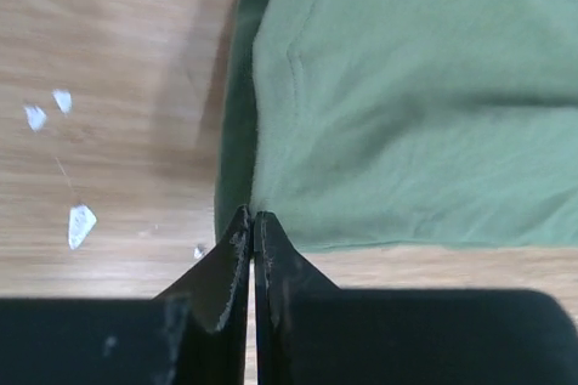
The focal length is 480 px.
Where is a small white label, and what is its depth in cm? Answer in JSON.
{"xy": [83, 220], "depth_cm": 17.1}
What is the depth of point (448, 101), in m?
0.21
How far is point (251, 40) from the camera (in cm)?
17.6
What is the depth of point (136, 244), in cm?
18.1
